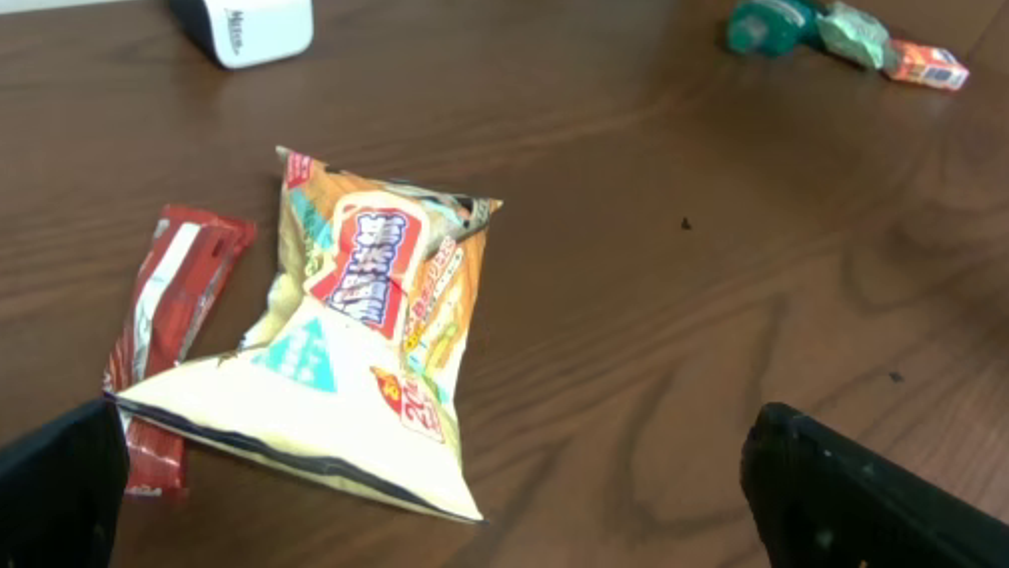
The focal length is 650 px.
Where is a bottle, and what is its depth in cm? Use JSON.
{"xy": [774, 19], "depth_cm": 69.2}
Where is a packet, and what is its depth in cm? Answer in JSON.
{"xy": [326, 401], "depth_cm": 23.1}
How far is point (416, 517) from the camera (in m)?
0.266
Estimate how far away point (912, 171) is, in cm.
55.4
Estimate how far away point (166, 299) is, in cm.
31.9
